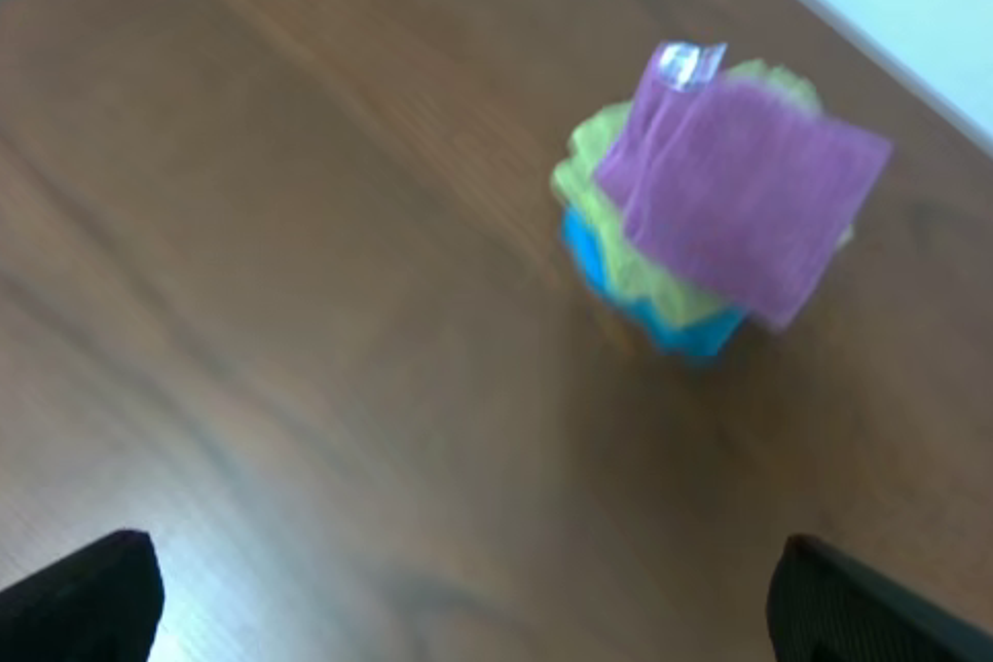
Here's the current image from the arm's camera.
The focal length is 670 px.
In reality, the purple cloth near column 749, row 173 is 130 mm wide.
